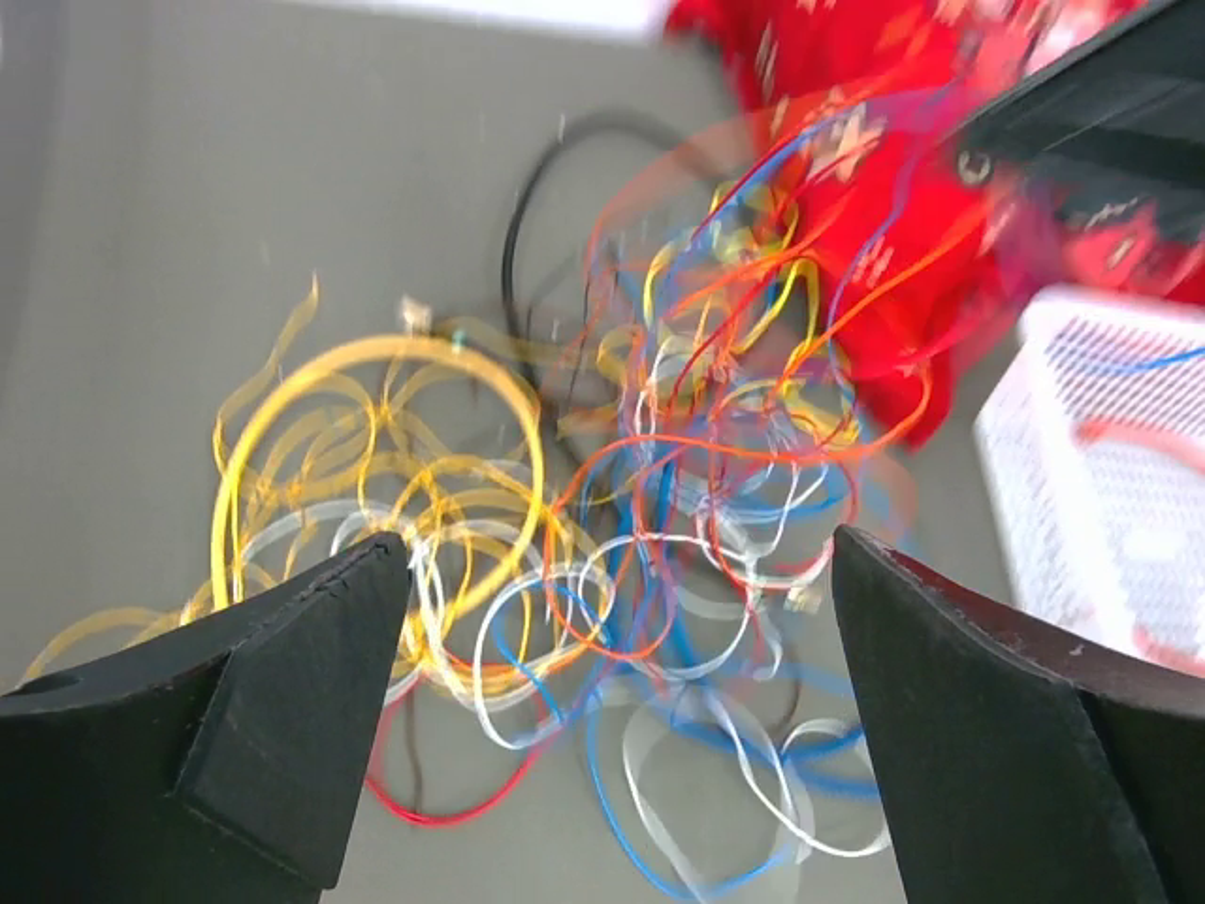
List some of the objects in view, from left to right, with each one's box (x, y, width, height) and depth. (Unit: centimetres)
1. yellow cable: [211, 335, 333, 275], 36.2 cm
2. white cable: [243, 497, 179, 209], 39.0 cm
3. red cable: [365, 684, 177, 145], 34.3 cm
4. white cable: [416, 520, 151, 192], 37.3 cm
5. white cable: [471, 567, 145, 184], 40.6 cm
6. white cable: [623, 686, 192, 216], 39.1 cm
7. red fabric: [667, 0, 538, 444], 51.4 cm
8. blue cable: [670, 721, 209, 79], 41.0 cm
9. white cable: [693, 508, 141, 83], 45.6 cm
10. white cable: [779, 718, 112, 137], 42.4 cm
11. white plastic basket: [975, 286, 230, 388], 57.5 cm
12. red cable: [1075, 420, 130, 256], 60.2 cm

